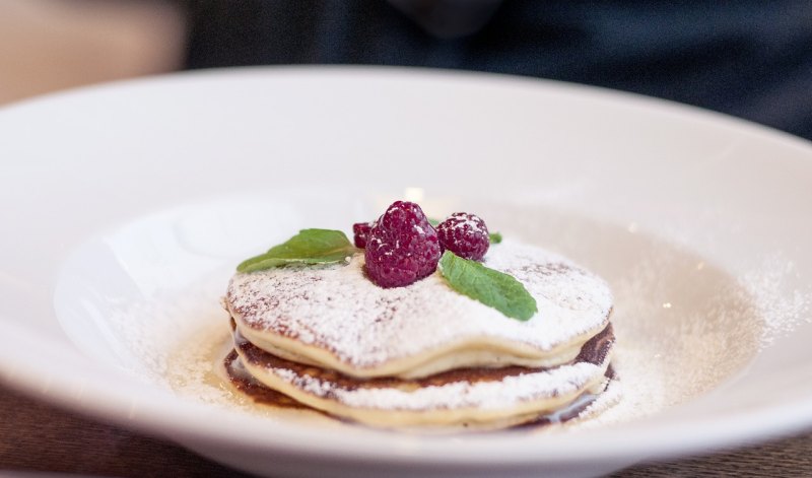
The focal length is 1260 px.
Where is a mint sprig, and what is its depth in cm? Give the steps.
Location: (303, 251)
Opposite edges: (237, 266), (351, 243)
Size in the image = sqrt((351 - 237)**2 + (266 - 243)**2) = 116 px
Physical size ~ 3.3 cm
Distance = focal length * physical size / size in the image = 1260 * 3.3 / 116 = 35.8 cm
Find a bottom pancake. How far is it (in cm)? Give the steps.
Location: (427, 392)
Opposite edges: (232, 383), (601, 389)
Size in the image = sqrt((601 - 232)**2 + (389 - 383)**2) = 369 px
Physical size ~ 9.1 cm
Distance = focal length * physical size / size in the image = 1260 * 9.1 / 369 = 31.1 cm
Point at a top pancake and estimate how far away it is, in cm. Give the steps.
Location: (417, 318)
Opposite edges: (234, 318), (609, 312)
Size in the image = sqrt((609 - 234)**2 + (318 - 312)**2) = 375 px
Physical size ~ 9.5 cm
Distance = focal length * physical size / size in the image = 1260 * 9.5 / 375 = 31.9 cm
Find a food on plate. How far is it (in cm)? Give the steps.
Location: (421, 326)
Opposite edges: (229, 314), (613, 338)
Size in the image = sqrt((613 - 229)**2 + (338 - 314)**2) = 385 px
Physical size ~ 9.8 cm
Distance = focal length * physical size / size in the image = 1260 * 9.8 / 385 = 32.1 cm
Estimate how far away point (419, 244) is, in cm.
33.1
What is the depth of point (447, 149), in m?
0.47
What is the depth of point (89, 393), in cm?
24.9
